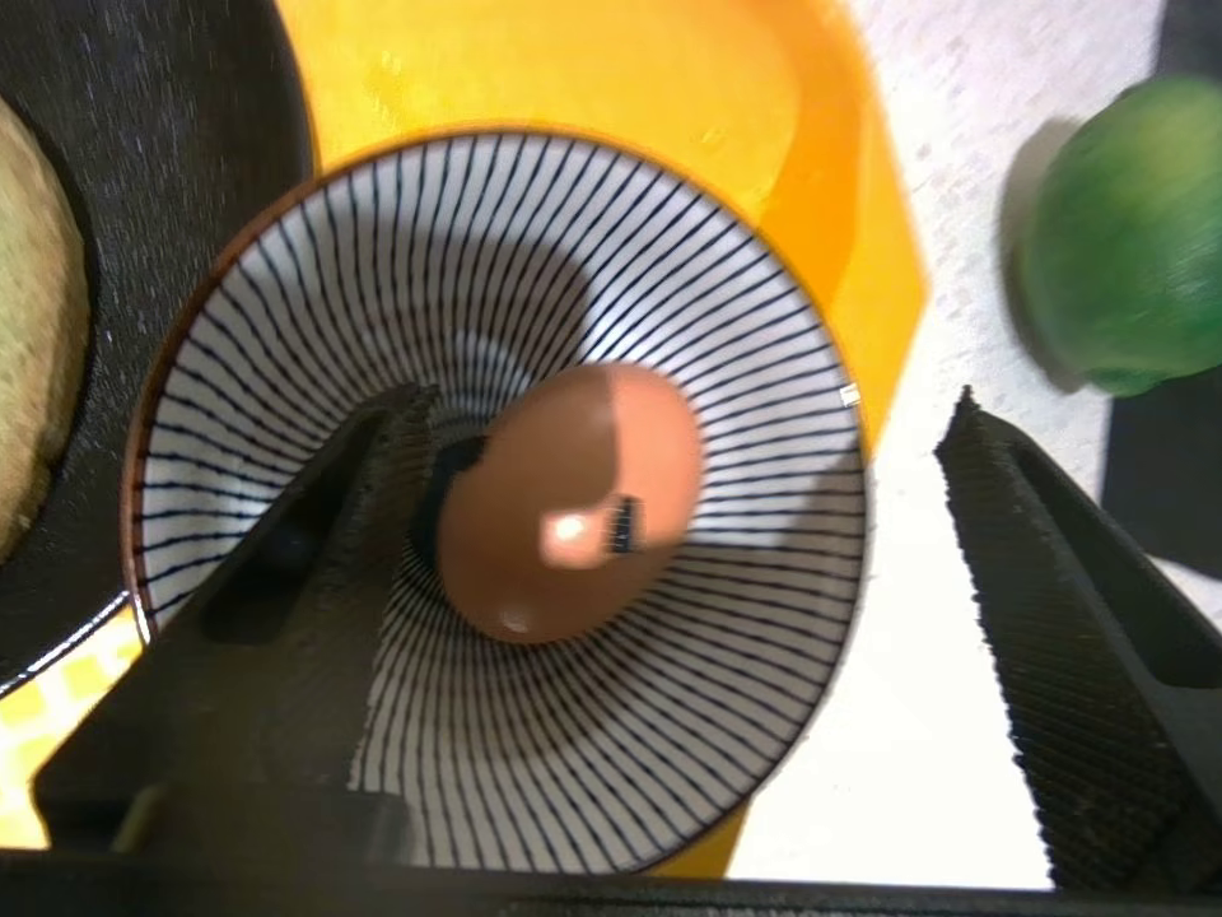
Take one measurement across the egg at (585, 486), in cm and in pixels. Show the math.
Real size ≈ 5.6 cm
Edge pixels: (480, 632), (665, 377)
Size in pixels = √((665 - 480)² + (632 - 377)²) = 315 px
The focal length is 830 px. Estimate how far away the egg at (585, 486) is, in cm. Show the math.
Distance = focal length × real size / size in pixels = 830 × 5.6 / 315 = 14.8 cm
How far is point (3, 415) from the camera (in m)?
0.12
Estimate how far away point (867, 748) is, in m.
0.21
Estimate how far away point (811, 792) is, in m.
0.20
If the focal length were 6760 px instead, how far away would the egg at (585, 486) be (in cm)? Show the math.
Distance = focal length × real size / size in pixels = 6760 × 5.6 / 315 = 120.2 cm
